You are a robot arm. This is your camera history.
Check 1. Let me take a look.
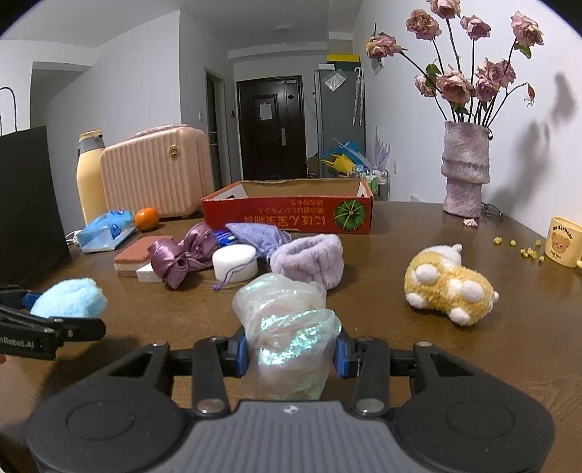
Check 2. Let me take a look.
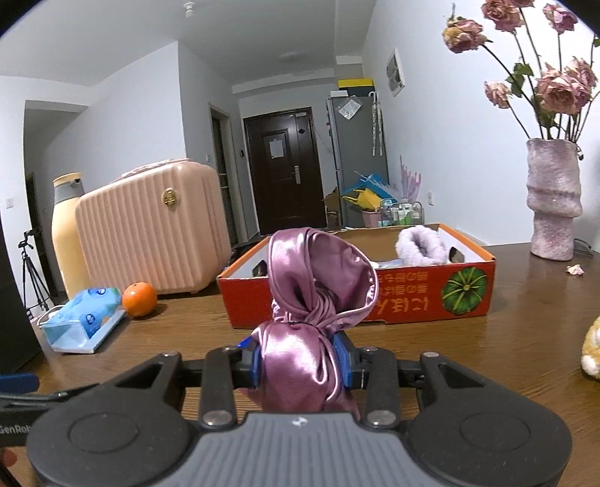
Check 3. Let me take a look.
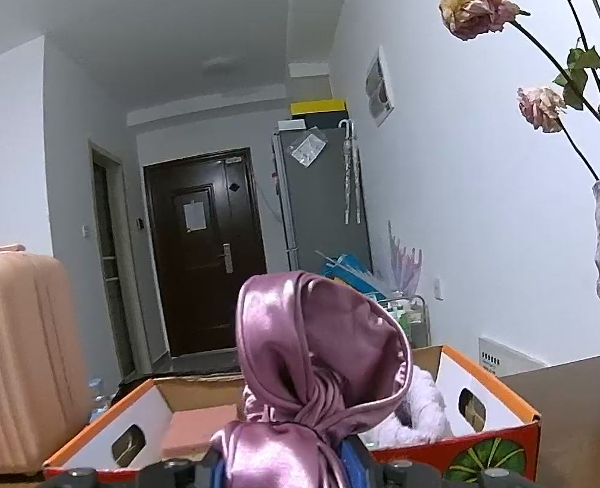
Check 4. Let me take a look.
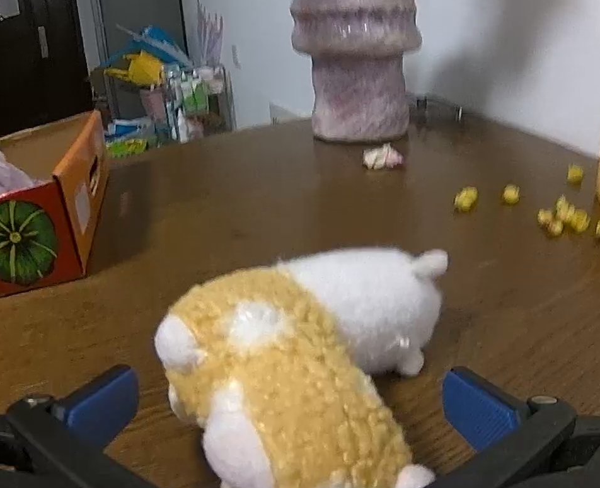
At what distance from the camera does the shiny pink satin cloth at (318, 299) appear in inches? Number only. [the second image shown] 5.3
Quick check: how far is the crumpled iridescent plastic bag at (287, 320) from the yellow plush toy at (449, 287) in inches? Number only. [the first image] 7.9
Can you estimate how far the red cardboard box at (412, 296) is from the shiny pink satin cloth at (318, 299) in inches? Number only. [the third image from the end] 7.5
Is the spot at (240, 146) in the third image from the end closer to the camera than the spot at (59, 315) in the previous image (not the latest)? no
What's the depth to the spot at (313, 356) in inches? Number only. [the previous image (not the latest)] 5.3
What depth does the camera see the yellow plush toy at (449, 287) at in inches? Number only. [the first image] 9.2
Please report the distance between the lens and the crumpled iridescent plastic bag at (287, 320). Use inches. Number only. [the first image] 4.4
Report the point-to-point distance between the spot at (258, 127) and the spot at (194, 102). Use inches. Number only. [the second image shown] 74.4
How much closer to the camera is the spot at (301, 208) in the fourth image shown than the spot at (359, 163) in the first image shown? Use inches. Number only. 81.3
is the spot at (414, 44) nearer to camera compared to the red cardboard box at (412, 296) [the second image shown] no
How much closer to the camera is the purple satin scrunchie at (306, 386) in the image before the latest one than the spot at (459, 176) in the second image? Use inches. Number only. 42.6
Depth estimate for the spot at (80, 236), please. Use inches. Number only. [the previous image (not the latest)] 114.7
